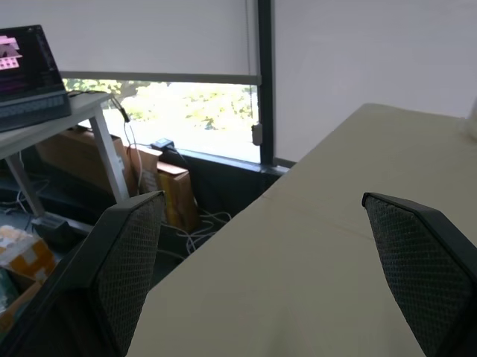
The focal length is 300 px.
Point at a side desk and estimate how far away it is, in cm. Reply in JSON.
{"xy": [83, 111], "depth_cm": 92.2}
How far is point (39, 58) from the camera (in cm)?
84.5
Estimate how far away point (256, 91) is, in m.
1.03
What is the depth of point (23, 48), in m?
0.83
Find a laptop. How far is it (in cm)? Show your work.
Location: (26, 71)
Opposite edges: (17, 27), (36, 123)
Apparent size = sqrt((36 - 17)^2 + (123 - 27)^2) = 98 px
Real size ≈ 26.6 cm
Depth = focal length * real size / apparent size = 300 * 26.6 / 98 = 81.4 cm
